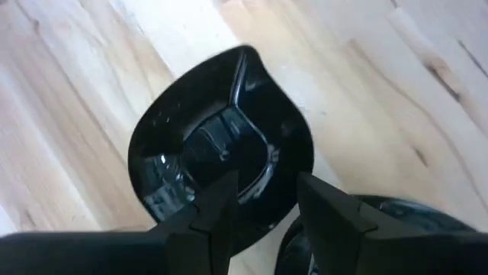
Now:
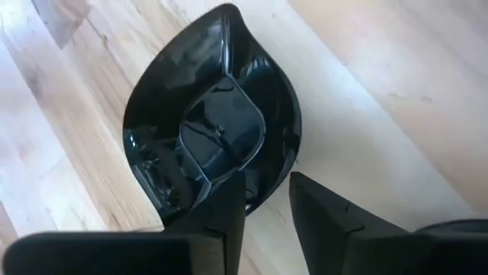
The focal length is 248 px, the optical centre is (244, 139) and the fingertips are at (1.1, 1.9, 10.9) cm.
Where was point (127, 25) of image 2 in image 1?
[67, 15]
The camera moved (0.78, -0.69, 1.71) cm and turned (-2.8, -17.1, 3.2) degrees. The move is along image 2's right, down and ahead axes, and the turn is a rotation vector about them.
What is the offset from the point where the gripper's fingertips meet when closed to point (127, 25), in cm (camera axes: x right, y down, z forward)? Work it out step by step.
Same point in image 1: (67, 15)
Lens distortion: small
With the camera's turn undone = (67, 15) rotated by (2.8, 17.1, -3.2) degrees = (153, 26)
Shift in x = 153 − 127 = 26 px
Pixels from centre = 153 − 244 = -91 px
Depth = (focal length × move right − pixels from centre × move ahead) / shift = (248 × 0.78 − (-91) × 1.71) / 26 = (193.44 − (-155.61)) / 26 = 349.05 / 26 = 13.4 cm
Right of the camera = (x − centre x) × depth / focal length = (127 − 244) × 13.4 / 248 = -6.3 cm
Down from the camera = (y − centre y) × depth / focal length = (25 − 139) × 13.4 / 248 = -6.2 cm
From the fingertips = (right, down, depth) − fingertips = (-6.3, -6.2, 13.4) − (1.1, 1.9, 10.9) = (-7.4, -8.1, 2.5) cm
If I closed now, would that point be between the fingertips? no
